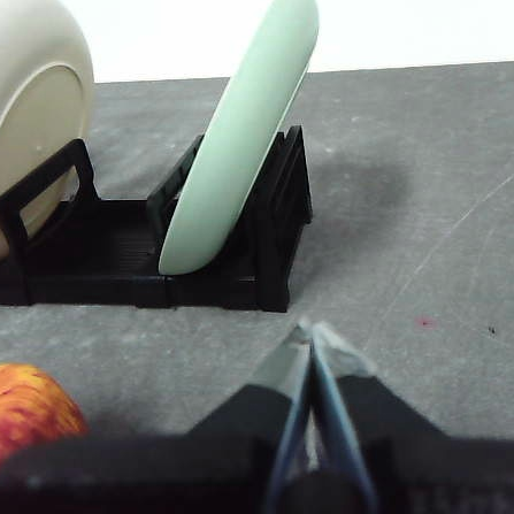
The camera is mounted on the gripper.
wrist cam up-down from the gripper axis to the apple ... 6.0cm down
the apple L/R of the jaws ... Left
